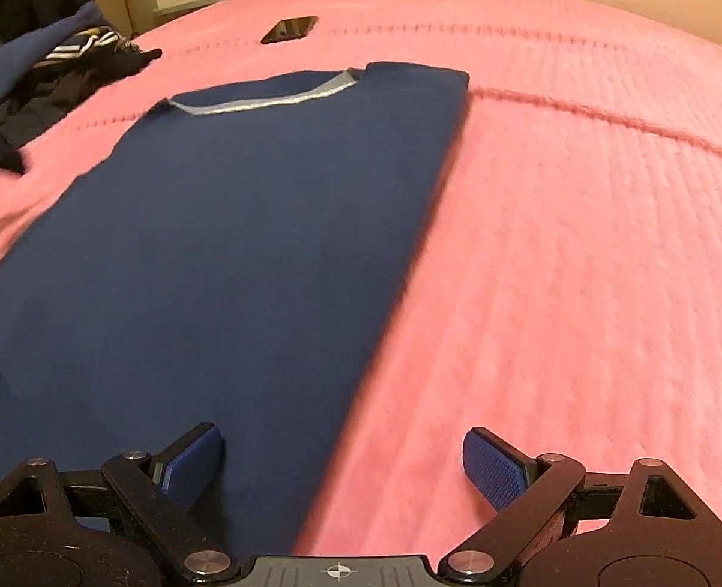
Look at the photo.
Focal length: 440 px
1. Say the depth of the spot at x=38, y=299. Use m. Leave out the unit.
0.236
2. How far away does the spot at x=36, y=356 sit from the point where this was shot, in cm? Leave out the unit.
20.3
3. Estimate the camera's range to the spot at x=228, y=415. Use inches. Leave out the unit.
6.8
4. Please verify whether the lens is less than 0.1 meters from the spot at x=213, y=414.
No.
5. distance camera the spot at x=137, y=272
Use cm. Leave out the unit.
23.7
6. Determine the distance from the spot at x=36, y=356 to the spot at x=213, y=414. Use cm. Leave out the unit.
12.8
